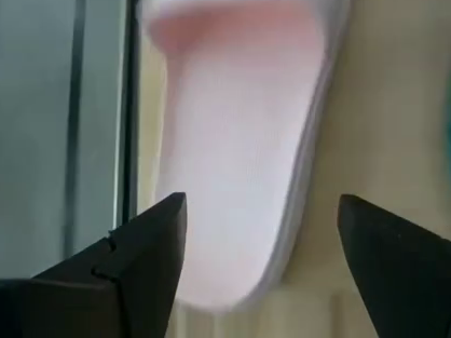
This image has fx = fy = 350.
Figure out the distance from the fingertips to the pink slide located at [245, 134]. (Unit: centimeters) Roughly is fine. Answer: 11 cm.
